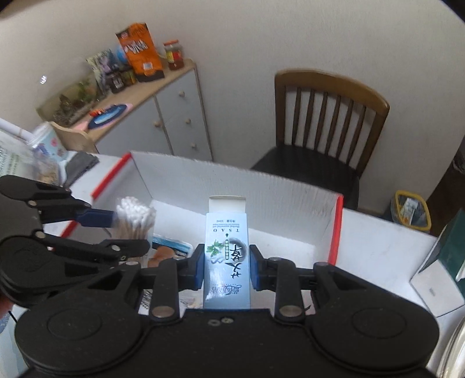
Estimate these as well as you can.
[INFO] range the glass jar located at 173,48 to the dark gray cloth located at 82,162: 608 millimetres
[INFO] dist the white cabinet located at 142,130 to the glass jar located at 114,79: 299 millimetres
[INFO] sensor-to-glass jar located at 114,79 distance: 676 millimetres
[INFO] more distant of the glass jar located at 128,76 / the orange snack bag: the glass jar
